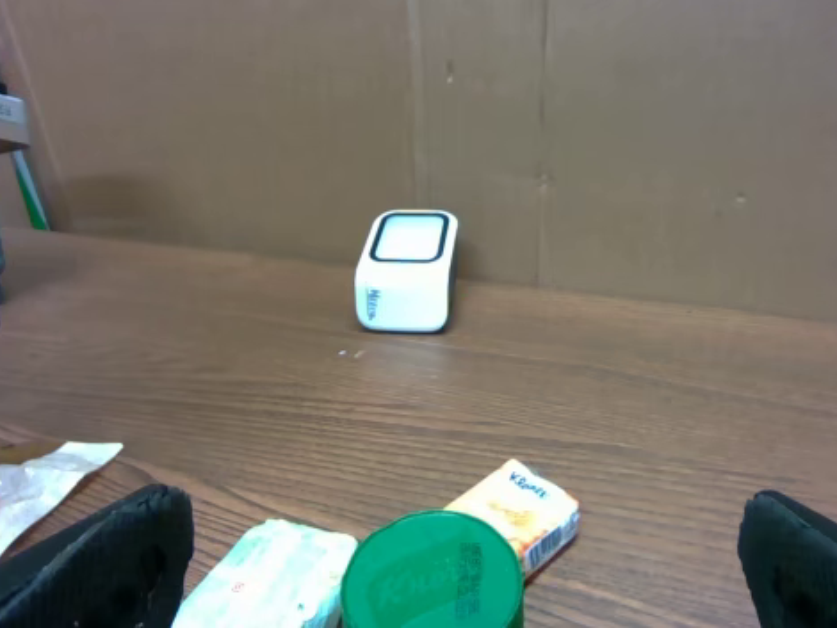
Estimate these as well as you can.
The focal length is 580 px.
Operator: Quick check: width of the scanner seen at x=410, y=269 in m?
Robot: Around 0.092 meters.
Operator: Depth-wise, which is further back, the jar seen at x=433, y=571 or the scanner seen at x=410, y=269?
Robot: The scanner.
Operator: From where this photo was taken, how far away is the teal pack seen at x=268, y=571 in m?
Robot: Around 0.279 meters.
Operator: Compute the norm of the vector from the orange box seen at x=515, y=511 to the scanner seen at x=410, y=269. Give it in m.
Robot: Around 0.282 meters.
